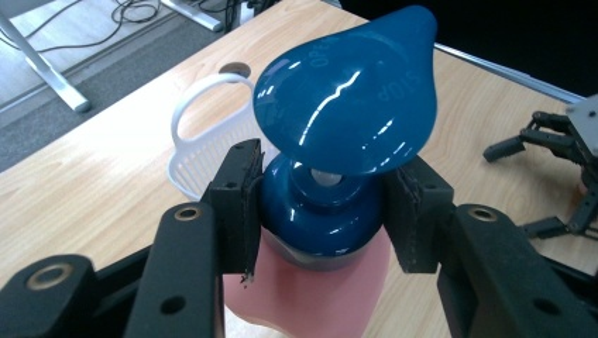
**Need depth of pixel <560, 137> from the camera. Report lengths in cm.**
The camera sees pixel <560, 137> at a depth of 31 cm.

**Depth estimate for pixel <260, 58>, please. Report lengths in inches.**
The range from the camera to pixel <260, 58> is 19 in.

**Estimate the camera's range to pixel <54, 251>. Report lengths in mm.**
The distance from the camera to pixel <54, 251> is 319 mm.

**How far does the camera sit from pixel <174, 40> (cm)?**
Measured from the camera, pixel <174, 40> is 159 cm away.

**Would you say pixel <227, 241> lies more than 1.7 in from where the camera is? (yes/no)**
Yes.

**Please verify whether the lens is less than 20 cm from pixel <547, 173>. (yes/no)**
No.

